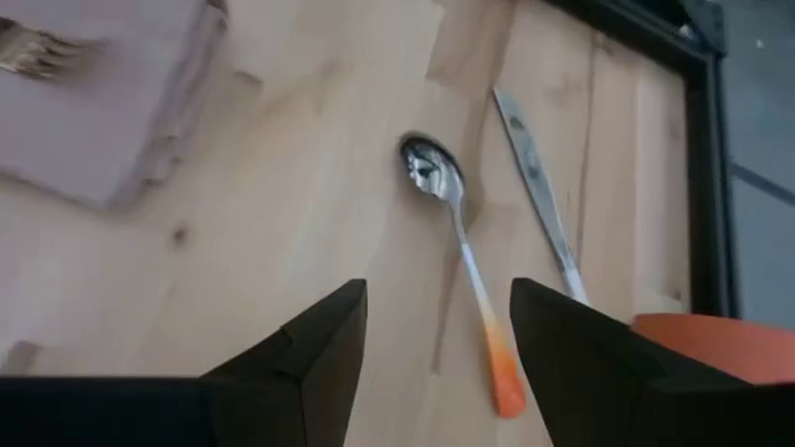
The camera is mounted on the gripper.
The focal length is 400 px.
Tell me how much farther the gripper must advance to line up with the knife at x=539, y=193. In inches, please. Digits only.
6.2
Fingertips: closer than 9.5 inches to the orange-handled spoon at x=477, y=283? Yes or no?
yes
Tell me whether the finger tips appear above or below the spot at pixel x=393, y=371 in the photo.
above
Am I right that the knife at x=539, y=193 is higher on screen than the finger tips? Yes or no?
yes
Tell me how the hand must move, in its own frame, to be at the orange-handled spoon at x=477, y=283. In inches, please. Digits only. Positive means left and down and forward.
[-1.3, 2.1, 4.1]
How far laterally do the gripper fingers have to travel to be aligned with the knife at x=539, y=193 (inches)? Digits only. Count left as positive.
-3.2
